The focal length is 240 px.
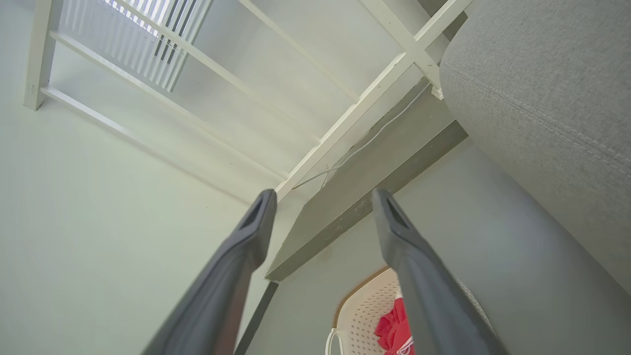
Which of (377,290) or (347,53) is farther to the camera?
(347,53)

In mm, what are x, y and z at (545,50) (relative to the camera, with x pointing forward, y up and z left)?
(217, 119, -217)

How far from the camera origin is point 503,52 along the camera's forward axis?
26.6 cm

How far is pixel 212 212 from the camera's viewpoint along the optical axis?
961 mm

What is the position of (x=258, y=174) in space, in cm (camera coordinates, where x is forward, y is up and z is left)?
(105.1, 0.5, 24.9)

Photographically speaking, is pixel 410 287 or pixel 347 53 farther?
pixel 347 53

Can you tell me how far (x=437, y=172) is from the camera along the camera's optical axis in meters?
0.687

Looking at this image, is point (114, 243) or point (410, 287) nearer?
point (410, 287)

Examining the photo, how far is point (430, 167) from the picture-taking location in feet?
2.360

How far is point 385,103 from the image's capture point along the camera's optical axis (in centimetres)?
95.7

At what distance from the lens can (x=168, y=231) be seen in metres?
0.889

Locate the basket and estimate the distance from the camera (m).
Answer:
(360, 310), 0.544 m

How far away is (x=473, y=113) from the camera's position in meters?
0.328

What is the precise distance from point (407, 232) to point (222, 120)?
3.501ft

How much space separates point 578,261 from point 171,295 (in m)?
1.136

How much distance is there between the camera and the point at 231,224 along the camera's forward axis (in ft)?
3.273

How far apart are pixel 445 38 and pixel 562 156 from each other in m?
0.799

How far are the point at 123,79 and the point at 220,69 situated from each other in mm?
297
